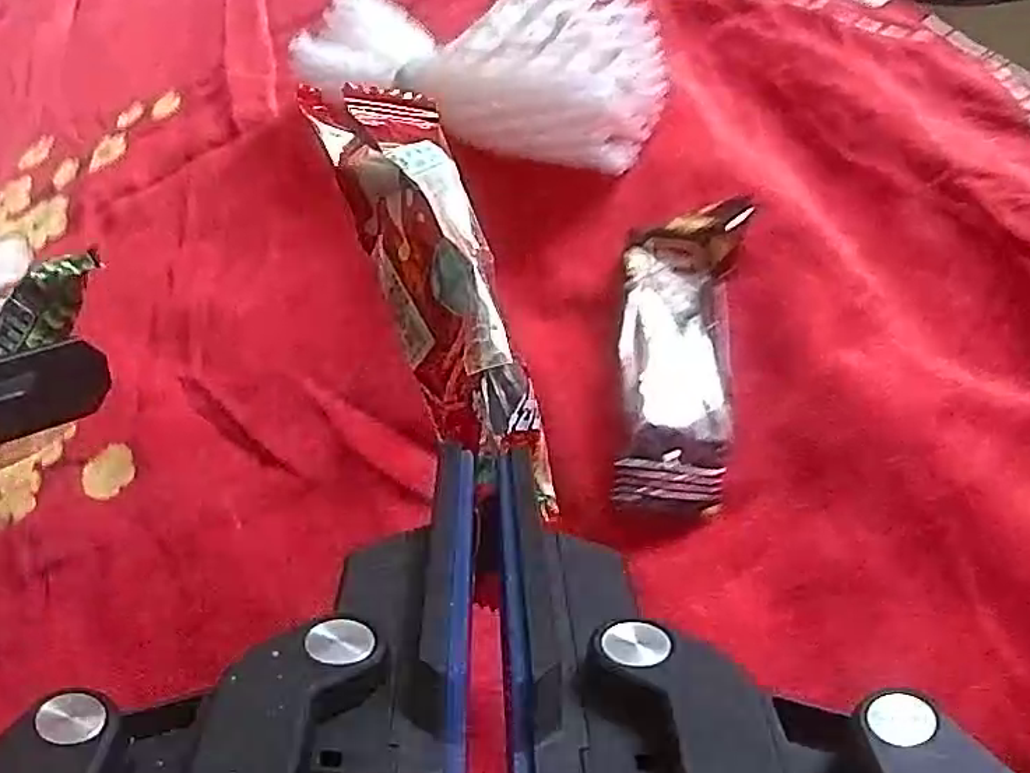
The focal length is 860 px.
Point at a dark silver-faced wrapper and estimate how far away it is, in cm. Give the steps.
Pixel: (681, 361)
Edge pixels: (618, 348), (726, 358)
Apparent span = sqrt((726 - 618)^2 + (358 - 348)^2) = 108 px
True span ≈ 2.4 cm
Distance from the camera = focal length * true span / apparent span = 860 * 2.4 / 108 = 19.1 cm
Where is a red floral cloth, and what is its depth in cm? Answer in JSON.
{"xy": [210, 45], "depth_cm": 38.0}
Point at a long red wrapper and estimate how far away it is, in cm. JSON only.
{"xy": [432, 267], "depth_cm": 15.3}
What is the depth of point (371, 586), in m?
0.093
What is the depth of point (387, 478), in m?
0.194
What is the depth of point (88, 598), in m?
0.193
